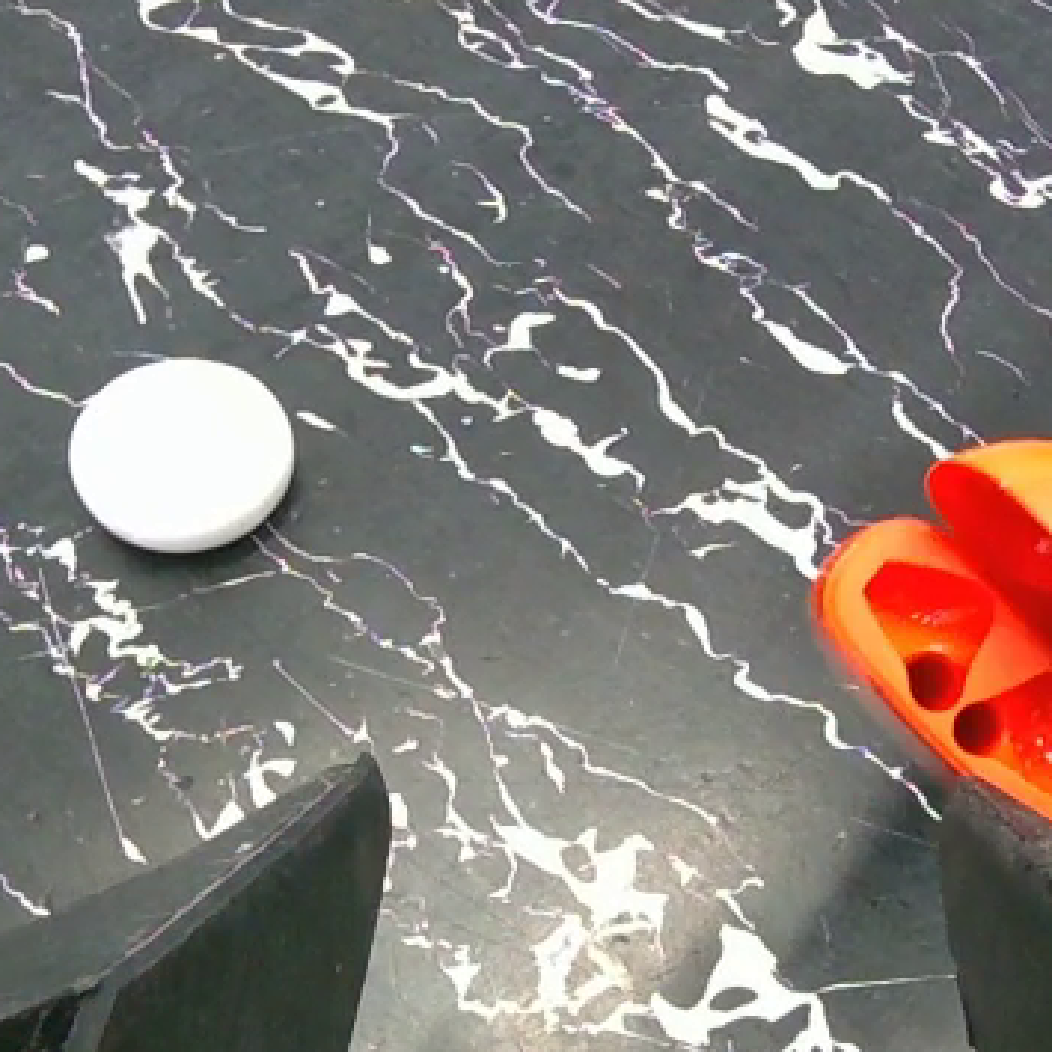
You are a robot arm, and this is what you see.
<question>Quick check: width of the white disc in centimetres?</question>
<answer>5.0</answer>
<question>What's the 3D distance the open red charging case at x=1023, y=637 to the white disc at x=182, y=453 in centimetres?</question>
<answer>20.4</answer>
<question>Does the open red charging case or the white disc sit farther from the camera?</question>
<answer>white disc</answer>
